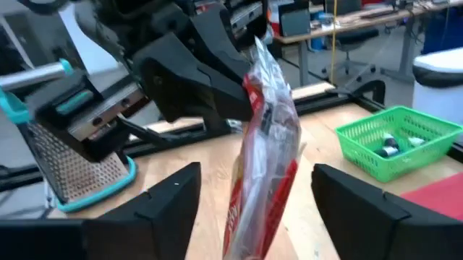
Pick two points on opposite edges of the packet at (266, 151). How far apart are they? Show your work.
Physical size ≈ 2.2 cm
Edges: (241, 149), (297, 155)
Size in the image = √((297 − 241)² + (155 − 149)²) = 56 px
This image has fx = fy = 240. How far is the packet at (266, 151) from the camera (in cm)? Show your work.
Distance = focal length × physical size ÷ size in the image = 240 × 2.2 ÷ 56 = 9.4 cm
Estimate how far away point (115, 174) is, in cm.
46.6
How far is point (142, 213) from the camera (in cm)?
6.1
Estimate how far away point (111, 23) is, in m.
0.154
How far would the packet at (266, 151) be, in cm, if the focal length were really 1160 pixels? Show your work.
Distance = focal length × physical size ÷ size in the image = 1160 × 2.2 ÷ 56 = 45.6 cm
